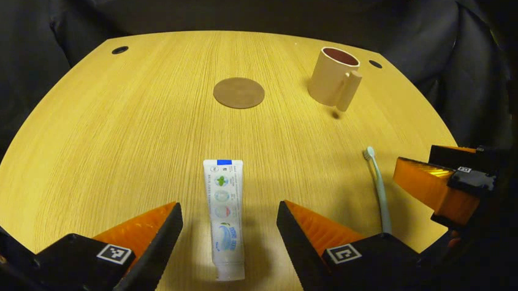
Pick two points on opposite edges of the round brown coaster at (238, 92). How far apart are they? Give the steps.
Real span ≈ 8.9 cm
Edges: (213, 92), (264, 92)
Span in pixels = 264 − 213 = 51 px
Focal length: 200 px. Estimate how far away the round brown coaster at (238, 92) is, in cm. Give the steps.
Distance = focal length × real span ÷ span in pixels = 200 × 8.9 ÷ 51 = 34.9 cm
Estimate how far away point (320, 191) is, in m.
0.215
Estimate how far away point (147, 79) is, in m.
0.360
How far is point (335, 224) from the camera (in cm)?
9.9
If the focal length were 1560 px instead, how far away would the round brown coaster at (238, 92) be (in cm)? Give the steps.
Distance = focal length × real span ÷ span in pixels = 1560 × 8.9 ÷ 51 = 272.2 cm
